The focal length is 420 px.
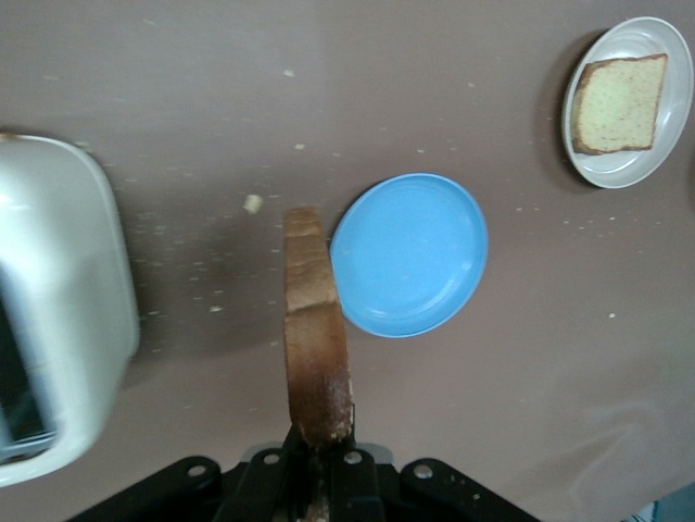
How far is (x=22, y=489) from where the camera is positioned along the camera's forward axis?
0.45 m

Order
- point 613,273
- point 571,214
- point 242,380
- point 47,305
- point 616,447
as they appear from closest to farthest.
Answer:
point 47,305
point 242,380
point 571,214
point 613,273
point 616,447

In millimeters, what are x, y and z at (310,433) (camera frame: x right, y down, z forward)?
(-12, 49, 123)

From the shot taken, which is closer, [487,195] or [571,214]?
[487,195]

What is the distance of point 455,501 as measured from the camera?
0.10 metres

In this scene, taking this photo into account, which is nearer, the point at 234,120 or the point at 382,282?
the point at 234,120

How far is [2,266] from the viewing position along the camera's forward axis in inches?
9.56

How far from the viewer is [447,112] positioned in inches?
18.44

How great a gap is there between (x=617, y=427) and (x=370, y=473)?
2.736ft

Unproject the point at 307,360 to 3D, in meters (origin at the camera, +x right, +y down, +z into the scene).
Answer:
(-0.012, 0.027, 0.119)

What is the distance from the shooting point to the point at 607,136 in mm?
515

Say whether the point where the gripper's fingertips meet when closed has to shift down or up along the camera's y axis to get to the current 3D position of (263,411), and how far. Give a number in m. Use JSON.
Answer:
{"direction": "down", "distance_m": 0.117}

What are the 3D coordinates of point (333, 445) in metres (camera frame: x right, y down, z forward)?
(-0.005, 0.054, 0.126)

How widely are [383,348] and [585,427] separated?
17.48 inches

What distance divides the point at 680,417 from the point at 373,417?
0.65 meters

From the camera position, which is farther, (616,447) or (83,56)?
(616,447)

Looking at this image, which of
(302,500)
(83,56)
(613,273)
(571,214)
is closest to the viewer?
(302,500)

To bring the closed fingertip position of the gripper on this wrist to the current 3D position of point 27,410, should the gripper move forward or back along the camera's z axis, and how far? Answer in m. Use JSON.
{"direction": "forward", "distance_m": 0.118}

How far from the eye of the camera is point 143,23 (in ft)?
1.17

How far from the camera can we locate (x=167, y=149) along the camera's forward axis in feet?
1.29

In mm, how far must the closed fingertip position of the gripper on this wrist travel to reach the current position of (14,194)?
220

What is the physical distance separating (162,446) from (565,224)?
0.58m

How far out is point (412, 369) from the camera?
0.57m

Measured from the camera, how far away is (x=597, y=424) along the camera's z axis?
0.73 metres

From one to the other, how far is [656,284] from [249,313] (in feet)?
2.08

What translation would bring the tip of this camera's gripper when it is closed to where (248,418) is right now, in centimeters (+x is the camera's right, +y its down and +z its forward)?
(-11.6, 12.4, 34.8)

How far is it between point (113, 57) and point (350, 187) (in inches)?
9.68
